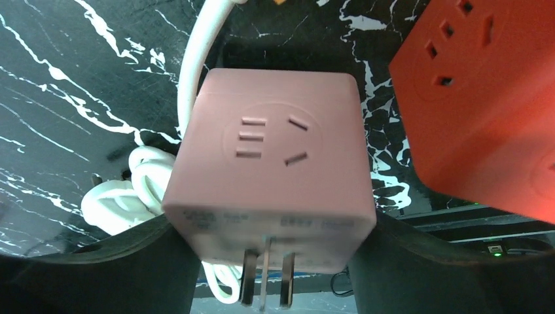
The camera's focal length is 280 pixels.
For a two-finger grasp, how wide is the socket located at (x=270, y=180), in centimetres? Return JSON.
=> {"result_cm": 5.7}
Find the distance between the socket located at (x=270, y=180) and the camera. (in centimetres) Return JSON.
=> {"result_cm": 8.0}
